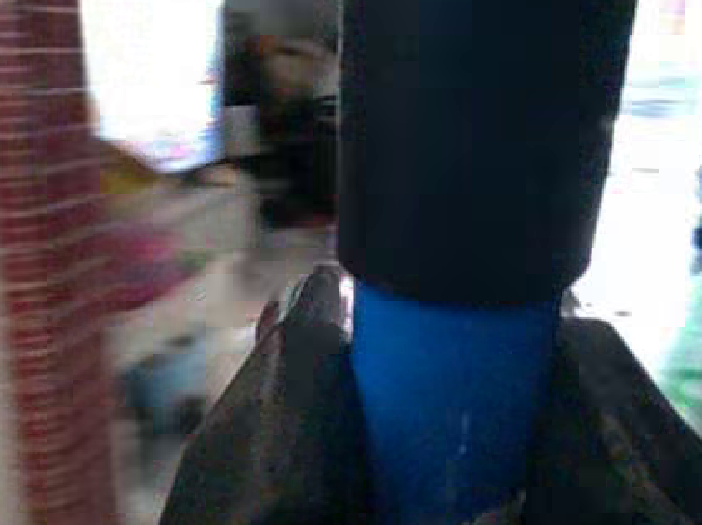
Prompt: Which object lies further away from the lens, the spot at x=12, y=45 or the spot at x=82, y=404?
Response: the spot at x=82, y=404

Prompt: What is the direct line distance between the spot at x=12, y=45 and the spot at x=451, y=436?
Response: 842 millimeters

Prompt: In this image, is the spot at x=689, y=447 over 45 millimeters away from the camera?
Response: yes

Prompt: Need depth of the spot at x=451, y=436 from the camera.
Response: 66 millimeters

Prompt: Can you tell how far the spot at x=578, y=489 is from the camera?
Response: 61 millimeters

